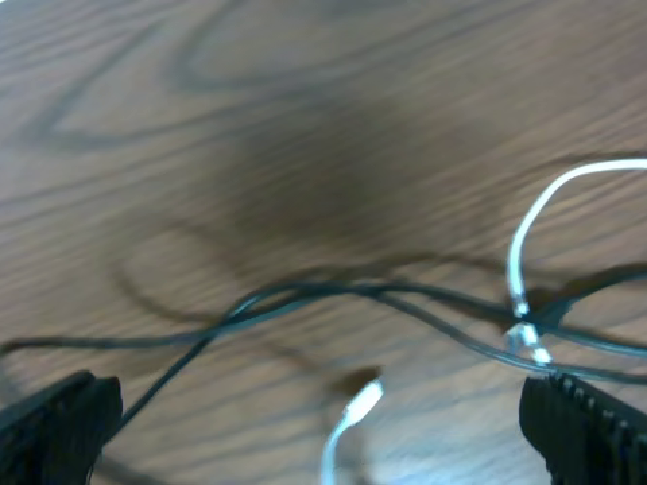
Distance of the point at column 391, row 214 from the lens? Answer: 22.8 cm
Find the distance between the point at column 584, row 58 and the camera. Answer: 23.3 cm
Of the point at column 3, row 260 and the point at column 101, row 407, which sits deeper in the scene? Answer: the point at column 3, row 260
At what distance from the camera does the point at column 558, row 115 appear? Answer: 22.9 cm
How far back from the lens is the point at column 151, row 93? Answer: 25.6 cm
